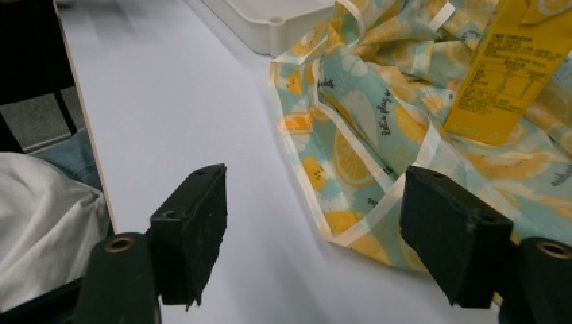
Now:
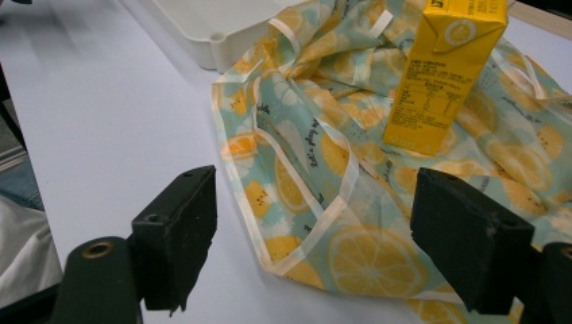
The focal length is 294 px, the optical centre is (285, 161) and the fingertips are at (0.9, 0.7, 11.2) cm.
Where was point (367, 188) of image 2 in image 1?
[451, 153]
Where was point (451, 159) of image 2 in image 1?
[520, 150]
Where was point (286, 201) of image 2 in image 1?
[346, 177]
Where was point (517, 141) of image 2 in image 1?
out of view
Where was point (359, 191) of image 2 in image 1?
[441, 156]
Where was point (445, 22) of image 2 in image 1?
out of view
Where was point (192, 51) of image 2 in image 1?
[247, 36]
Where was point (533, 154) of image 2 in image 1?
out of view
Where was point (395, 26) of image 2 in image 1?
[458, 18]
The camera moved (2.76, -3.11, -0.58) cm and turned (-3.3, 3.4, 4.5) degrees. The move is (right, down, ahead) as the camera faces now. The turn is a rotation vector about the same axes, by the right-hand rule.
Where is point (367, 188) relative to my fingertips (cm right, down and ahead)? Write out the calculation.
Match in image 1: (451, 153)
Lens distortion: small
Without the rotation = (451, 153) rotated by (3.3, -3.4, -4.5) degrees = (428, 125)
Disparity in y = 125 − 188 = -63 px
Pixels from centre = 125 − 161 = -36 px
Depth = (focal length × move down − pixels from centre × move ahead) ÷ disparity = (294 × (-3.11) − (-36) × (-0.58)) ÷ (-63) = (-914.34 − 20.88) ÷ (-63) = -935.22 ÷ (-63) = 14.8 cm
Right of the camera = (x − centre x) × depth ÷ focal length = (367 − 285) × 14.8 ÷ 294 = 4.1 cm
Down from the camera = (y − centre y) × depth ÷ focal length = (188 − 161) × 14.8 ÷ 294 = 1.4 cm
From the fingertips = (right, down, depth) − fingertips = (4.1, 1.4, 14.8) − (0.9, 0.7, 11.2) = (3.2, 0.7, 3.6) cm
Between the fingers? no
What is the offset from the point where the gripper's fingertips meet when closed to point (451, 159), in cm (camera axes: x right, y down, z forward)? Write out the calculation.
Match in image 1: (520, 150)
Lens distortion: small
Without the rotation = (520, 150) rotated by (3.3, -3.4, -4.5) degrees = (492, 117)
Disparity in y = 117 − 159 = -42 px
Pixels from centre = 117 − 161 = -44 px
Depth = (focal length × move down − pixels from centre × move ahead) ÷ disparity = (294 × (-3.11) − (-44) × (-0.58)) ÷ (-42) = (-914.34 − 25.52) ÷ (-42) = -939.86 ÷ (-42) = 22.4 cm
Right of the camera = (x − centre x) × depth ÷ focal length = (451 − 285) × 22.4 ÷ 294 = 12.6 cm
Down from the camera = (y − centre y) × depth ÷ focal length = (159 − 161) × 22.4 ÷ 294 = -0.2 cm
From the fingertips = (right, down, depth) − fingertips = (12.6, -0.2, 22.4) − (0.9, 0.7, 11.2) = (11.7, -0.9, 11.2) cm
Between the fingers? no
